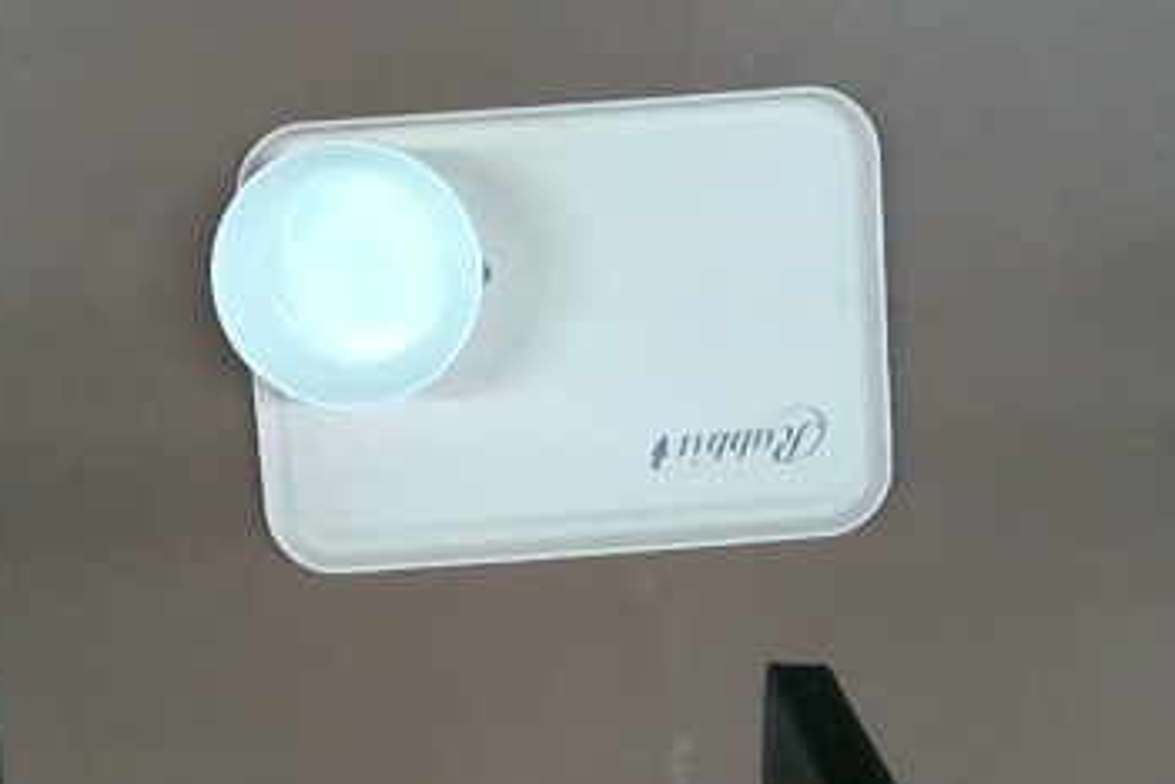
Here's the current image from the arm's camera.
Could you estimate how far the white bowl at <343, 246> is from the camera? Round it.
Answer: Approximately 60cm.
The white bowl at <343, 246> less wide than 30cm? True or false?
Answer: True.
